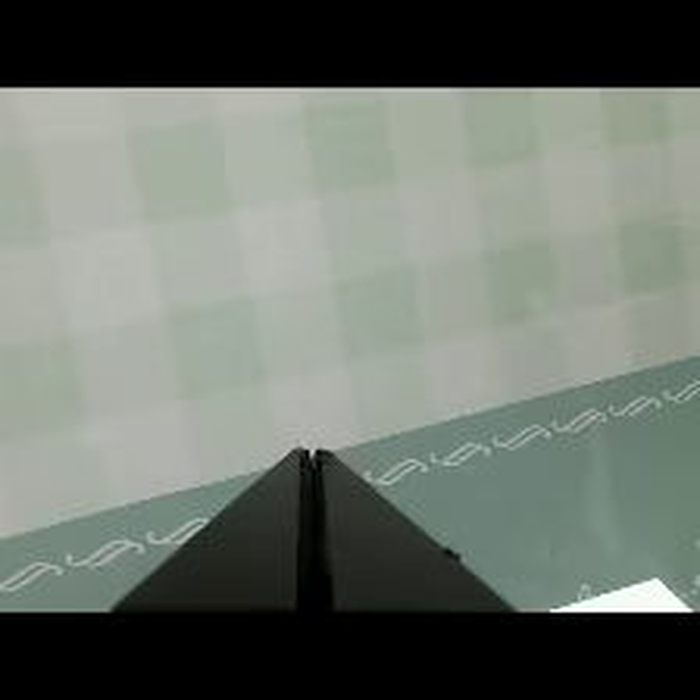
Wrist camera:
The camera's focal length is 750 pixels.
Prompt: What's the distance to the spot at <610, 348> from the camera position?
Response: The range from the camera to the spot at <610, 348> is 15.4 inches.

Prompt: What's the distance to the spot at <504, 220> from the camera position?
Response: The range from the camera to the spot at <504, 220> is 14.4 inches.

Prompt: What's the distance to the spot at <610, 198> from the camera position?
Response: The range from the camera to the spot at <610, 198> is 15.0 inches.

Prompt: What's the distance to the spot at <92, 420> from the camera position?
Response: The range from the camera to the spot at <92, 420> is 12.6 inches.

Prompt: What's the distance to the spot at <473, 460> from the camera position?
Response: The range from the camera to the spot at <473, 460> is 14.8 inches.

Prompt: What's the distance to the spot at <339, 432> from the camera position?
Response: The range from the camera to the spot at <339, 432> is 13.9 inches.

Prompt: How long would a straight line from the spot at <610, 348> to the spot at <117, 492> be?
Response: The spot at <610, 348> and the spot at <117, 492> sit about 10.1 inches from each other.

Prompt: The spot at <117, 492> — depth?
Response: Judging by eye, the spot at <117, 492> is 12.8 inches from the camera.

